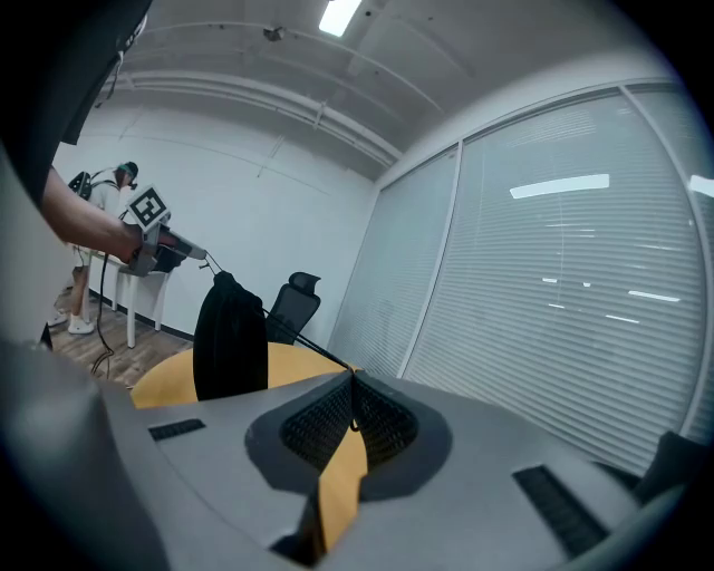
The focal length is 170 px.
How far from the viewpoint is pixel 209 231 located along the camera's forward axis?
1290 millimetres

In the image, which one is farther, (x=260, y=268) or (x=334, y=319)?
(x=334, y=319)

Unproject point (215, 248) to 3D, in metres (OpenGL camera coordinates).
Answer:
(-1.395, 0.411, -1.338)

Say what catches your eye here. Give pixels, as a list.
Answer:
- cord [318,349]
- bag [229,335]

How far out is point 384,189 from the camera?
1.684 m

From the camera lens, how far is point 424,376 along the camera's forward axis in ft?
2.271

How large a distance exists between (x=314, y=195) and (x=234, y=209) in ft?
2.731

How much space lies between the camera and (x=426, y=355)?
0.726 m

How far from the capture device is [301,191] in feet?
5.232

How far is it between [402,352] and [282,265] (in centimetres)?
136.3

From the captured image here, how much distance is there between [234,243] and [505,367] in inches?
82.15

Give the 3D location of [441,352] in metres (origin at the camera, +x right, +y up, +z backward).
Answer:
(0.361, -0.274, -0.662)

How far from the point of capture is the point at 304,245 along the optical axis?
164.9 cm

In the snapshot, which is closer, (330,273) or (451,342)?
(451,342)

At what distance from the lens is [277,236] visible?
1.549 m

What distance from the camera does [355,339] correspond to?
1.308 metres

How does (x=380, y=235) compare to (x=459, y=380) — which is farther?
(x=380, y=235)

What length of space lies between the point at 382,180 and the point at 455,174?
45.71 inches
